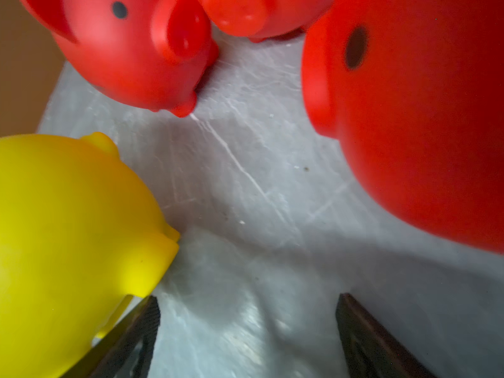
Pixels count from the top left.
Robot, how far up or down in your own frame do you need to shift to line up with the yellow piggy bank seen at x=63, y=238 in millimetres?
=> up: 37 millimeters
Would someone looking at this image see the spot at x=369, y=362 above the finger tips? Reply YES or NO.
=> NO
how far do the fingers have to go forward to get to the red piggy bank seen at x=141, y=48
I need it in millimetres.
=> 82 millimeters
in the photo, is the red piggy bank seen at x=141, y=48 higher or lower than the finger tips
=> higher
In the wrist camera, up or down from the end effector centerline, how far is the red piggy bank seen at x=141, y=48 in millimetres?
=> up: 99 millimeters
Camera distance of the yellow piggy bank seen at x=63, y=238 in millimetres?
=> 77 millimeters
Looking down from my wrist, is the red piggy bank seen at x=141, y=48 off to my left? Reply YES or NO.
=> YES
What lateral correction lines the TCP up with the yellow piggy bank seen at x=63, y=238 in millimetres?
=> left: 67 millimeters
